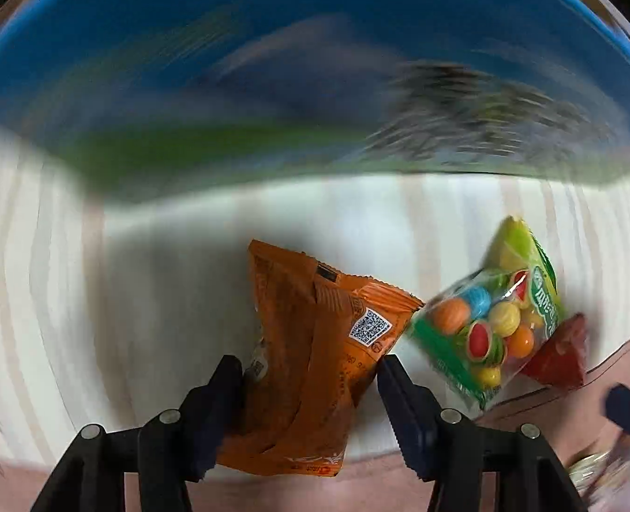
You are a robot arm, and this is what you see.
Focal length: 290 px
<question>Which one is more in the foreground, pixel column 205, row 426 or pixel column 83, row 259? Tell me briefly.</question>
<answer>Should be pixel column 205, row 426.</answer>
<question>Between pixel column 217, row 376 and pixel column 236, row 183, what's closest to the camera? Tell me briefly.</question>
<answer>The closer one is pixel column 217, row 376.</answer>
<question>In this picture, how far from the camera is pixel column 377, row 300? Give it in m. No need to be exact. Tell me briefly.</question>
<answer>0.10 metres or so.</answer>
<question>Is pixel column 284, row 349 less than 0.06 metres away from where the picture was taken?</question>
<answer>No.</answer>
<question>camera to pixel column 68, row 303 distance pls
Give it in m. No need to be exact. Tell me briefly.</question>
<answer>0.10 metres from the camera.</answer>
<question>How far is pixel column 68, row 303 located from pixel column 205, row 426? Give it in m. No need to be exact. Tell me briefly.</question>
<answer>Straight line: 0.10 metres.</answer>
